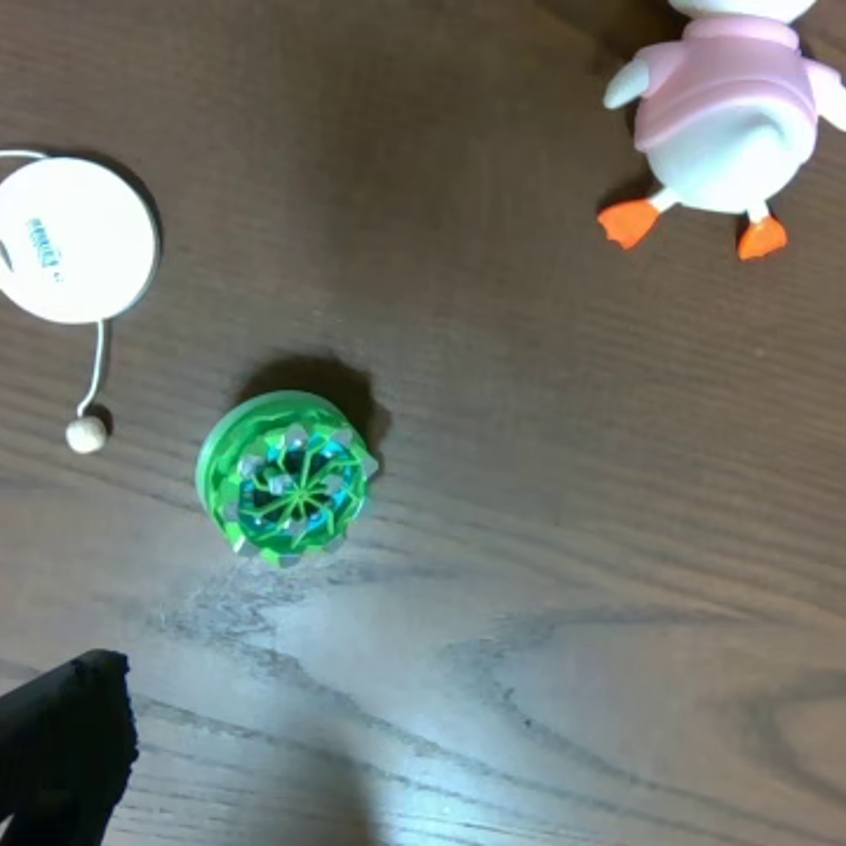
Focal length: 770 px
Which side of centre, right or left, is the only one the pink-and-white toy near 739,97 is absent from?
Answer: left
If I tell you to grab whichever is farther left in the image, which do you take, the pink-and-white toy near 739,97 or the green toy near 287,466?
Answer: the green toy
